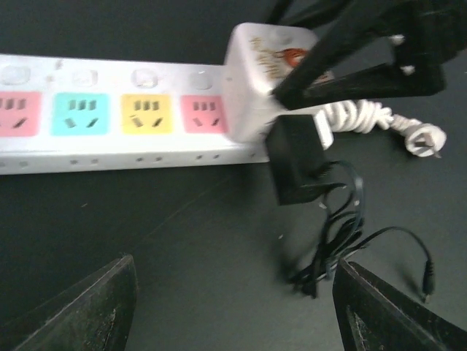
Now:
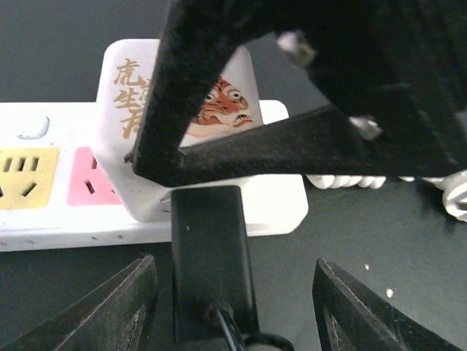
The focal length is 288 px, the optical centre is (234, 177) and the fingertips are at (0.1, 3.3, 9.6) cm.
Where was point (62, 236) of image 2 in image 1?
[181, 154]
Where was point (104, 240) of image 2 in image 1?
[203, 160]
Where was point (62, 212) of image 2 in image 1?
[182, 137]
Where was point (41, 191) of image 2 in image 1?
[166, 124]
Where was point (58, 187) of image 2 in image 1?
[176, 121]
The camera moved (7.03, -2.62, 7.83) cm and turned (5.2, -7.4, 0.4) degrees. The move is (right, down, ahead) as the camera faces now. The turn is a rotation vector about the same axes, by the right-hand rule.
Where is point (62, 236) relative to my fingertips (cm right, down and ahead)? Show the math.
Match in image 1: (181, 154)
Lens distortion: small
Without the rotation = (181, 154) rotated by (-5.2, 7.4, -0.4) degrees = (219, 181)
Shift in x = 219 - 62 = 157 px
Pixels from centre = 219 - 234 = -15 px
Depth = (focal length * move right - pixels from centre * move ahead) / shift = (288 * 7.03 - (-15) * 7.83) / 157 = (2024.64 - (-117.45)) / 157 = 2142.09 / 157 = 13.6 cm
Right of the camera = (x - centre x) * depth / focal length = (62 - 234) * 13.6 / 288 = -8.1 cm
Down from the camera = (y - centre y) * depth / focal length = (236 - 177) * 13.6 / 288 = 2.8 cm
From the fingertips = (right, down, depth) - fingertips = (-8.1, 2.8, 13.6) - (0.1, 3.3, 9.6) = (-8.2, -0.5, 4.0) cm
Between the fingers? no
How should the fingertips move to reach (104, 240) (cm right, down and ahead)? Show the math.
Match in image 1: (203, 160)
Lens distortion: small
Without the rotation = (203, 160) rotated by (-5.2, 7.4, -0.4) degrees = (240, 186)
Shift in x = 240 - 104 = 136 px
Pixels from centre = 240 - 234 = 6 px
Depth = (focal length * move right - pixels from centre * move ahead) / shift = (288 * 7.03 - 6 * 7.83) / 136 = (2024.64 - 46.98) / 136 = 1977.66 / 136 = 14.5 cm
Right of the camera = (x - centre x) * depth / focal length = (104 - 234) * 14.5 / 288 = -6.5 cm
Down from the camera = (y - centre y) * depth / focal length = (240 - 177) * 14.5 / 288 = 3.2 cm
From the fingertips = (right, down, depth) - fingertips = (-6.5, 3.2, 14.5) - (0.1, 3.3, 9.6) = (-6.6, -0.1, 4.9) cm
Between the fingers? no
